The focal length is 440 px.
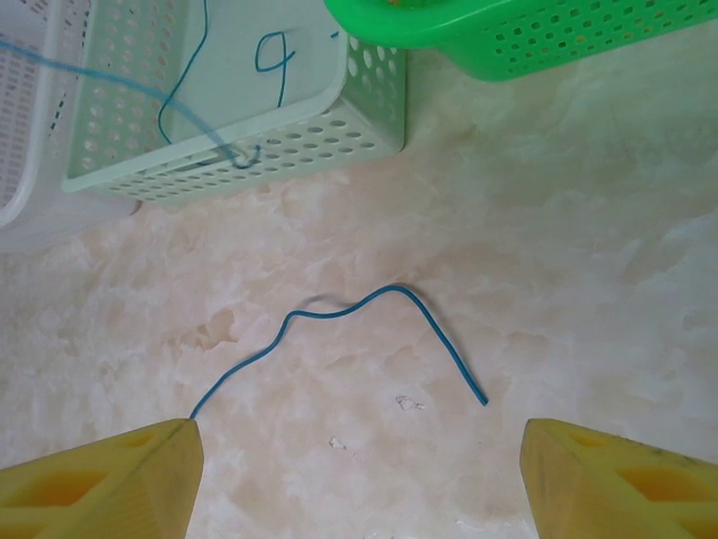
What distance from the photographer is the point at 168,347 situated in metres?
0.351

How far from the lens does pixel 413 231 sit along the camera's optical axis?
25.5cm

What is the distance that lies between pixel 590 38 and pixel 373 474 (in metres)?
0.240

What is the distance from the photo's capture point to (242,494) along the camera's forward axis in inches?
11.21

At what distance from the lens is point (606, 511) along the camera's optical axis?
64mm

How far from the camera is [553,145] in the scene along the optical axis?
0.223 metres

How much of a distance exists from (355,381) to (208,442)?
13.0 centimetres

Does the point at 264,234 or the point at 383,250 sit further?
the point at 264,234

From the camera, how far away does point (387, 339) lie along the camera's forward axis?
0.825 ft

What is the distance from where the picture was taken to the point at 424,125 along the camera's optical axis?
26.4 centimetres

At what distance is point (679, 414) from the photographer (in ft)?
0.578

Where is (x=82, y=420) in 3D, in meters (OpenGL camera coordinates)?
(-0.251, -0.132, -0.396)

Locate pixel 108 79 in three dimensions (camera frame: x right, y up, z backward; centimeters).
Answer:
(-20.3, 15.8, -35.4)

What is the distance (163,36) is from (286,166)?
226mm

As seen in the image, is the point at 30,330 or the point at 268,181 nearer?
the point at 268,181

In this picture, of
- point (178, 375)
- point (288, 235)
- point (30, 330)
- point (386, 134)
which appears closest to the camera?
point (386, 134)

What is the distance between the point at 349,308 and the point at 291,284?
0.174 feet
